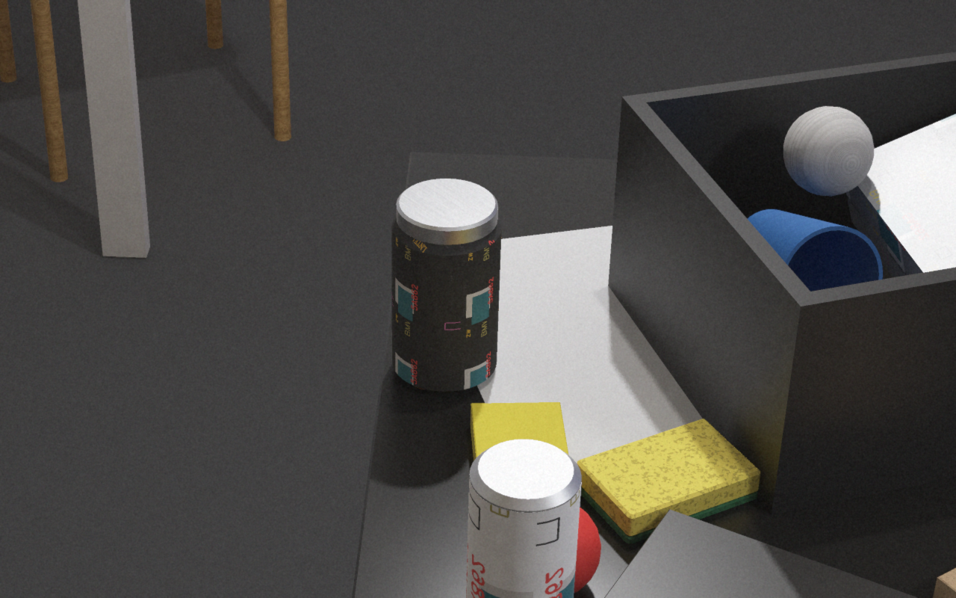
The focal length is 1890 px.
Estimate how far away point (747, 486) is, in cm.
128.6
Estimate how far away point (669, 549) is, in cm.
121.9
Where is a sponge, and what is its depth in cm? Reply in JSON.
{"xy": [667, 479], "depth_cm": 127.6}
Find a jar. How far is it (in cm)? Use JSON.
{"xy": [445, 285], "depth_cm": 133.5}
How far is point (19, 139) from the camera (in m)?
3.16
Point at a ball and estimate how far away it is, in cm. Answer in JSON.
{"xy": [828, 151], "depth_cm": 137.6}
